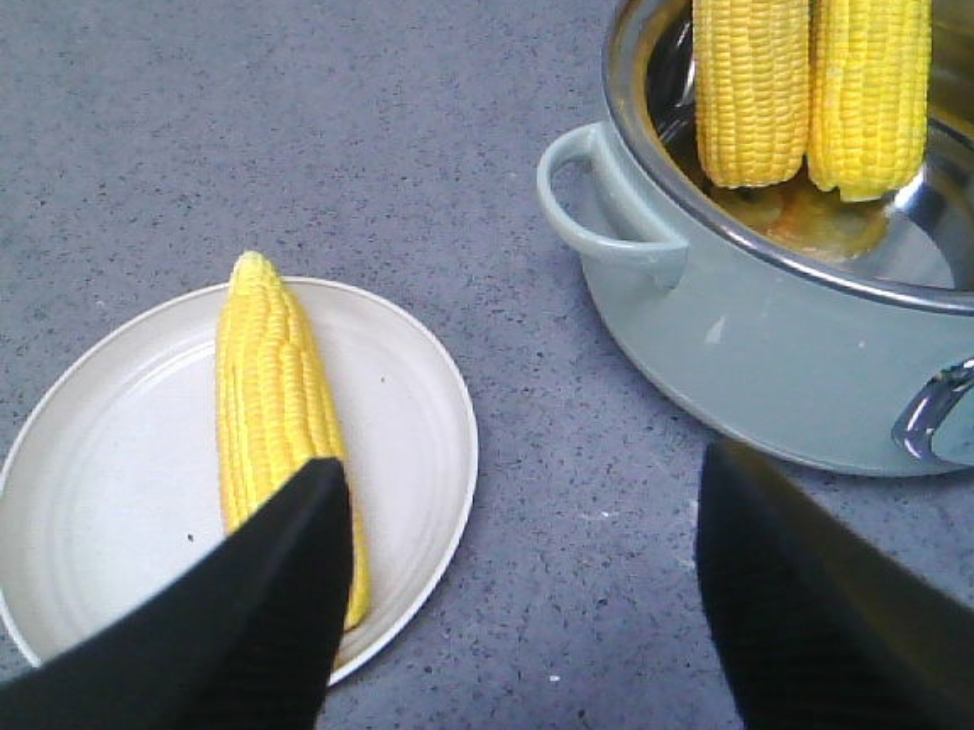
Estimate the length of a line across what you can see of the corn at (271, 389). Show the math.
True size ≈ 4.4 cm
Opposite edges: (217, 392), (327, 386)
Size in pixels = √((327 - 217)² + (392 - 386)²) = 110 px
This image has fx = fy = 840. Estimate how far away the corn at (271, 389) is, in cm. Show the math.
Depth = focal length × true size / size in pixels = 840 × 4.4 / 110 = 33.6 cm
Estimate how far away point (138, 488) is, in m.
0.372
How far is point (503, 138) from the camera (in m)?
0.514
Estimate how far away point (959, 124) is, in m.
0.423
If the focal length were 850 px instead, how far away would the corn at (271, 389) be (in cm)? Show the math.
Depth = focal length × true size / size in pixels = 850 × 4.4 / 110 = 34.0 cm
